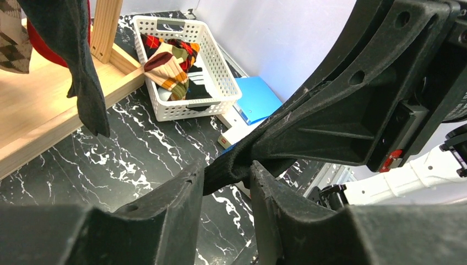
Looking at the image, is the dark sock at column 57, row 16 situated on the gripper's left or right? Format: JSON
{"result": "left"}
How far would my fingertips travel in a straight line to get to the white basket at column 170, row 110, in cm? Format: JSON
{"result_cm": 41.4}
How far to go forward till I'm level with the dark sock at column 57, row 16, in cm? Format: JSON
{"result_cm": 12.9}
